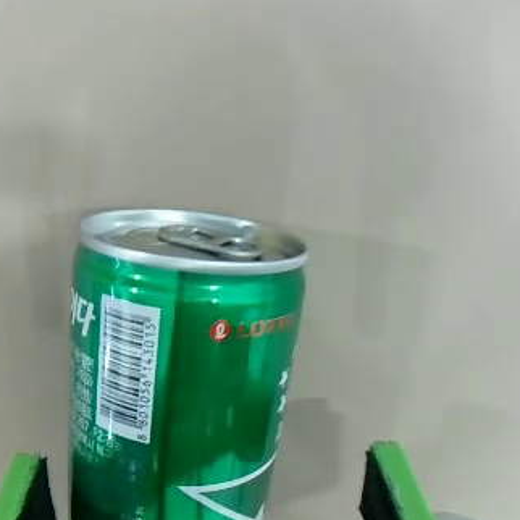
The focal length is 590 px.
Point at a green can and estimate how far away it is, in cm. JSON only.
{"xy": [186, 301], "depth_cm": 10.6}
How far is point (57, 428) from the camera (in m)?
0.172
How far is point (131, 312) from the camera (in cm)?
10.8
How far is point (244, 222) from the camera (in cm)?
14.4
